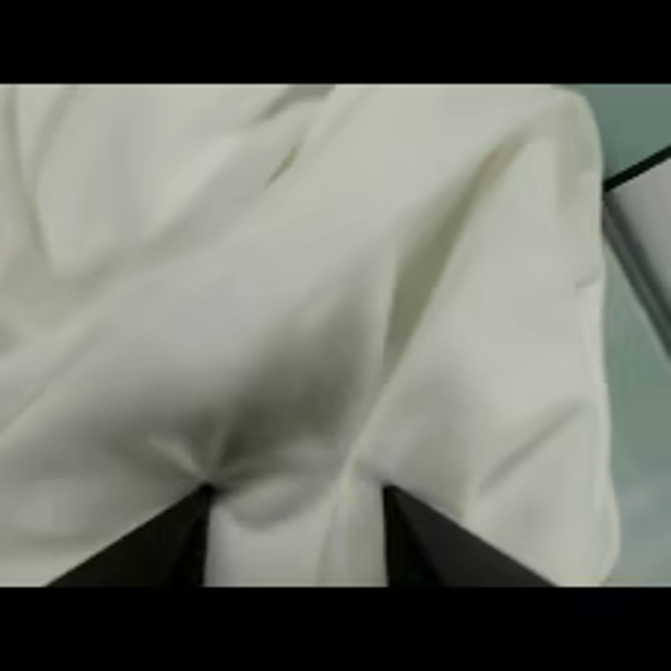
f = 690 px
1. Estimate how far from the lens pixel (465, 567) is. Use centimeters.
14.1 cm.
2. Estimate how far from the lens pixel (151, 555) is. Use centimeters.
14.5 cm.
3. Compute the norm of the vector from pixel (465, 567) to pixel (151, 555). Use centimeters.
6.5 cm.
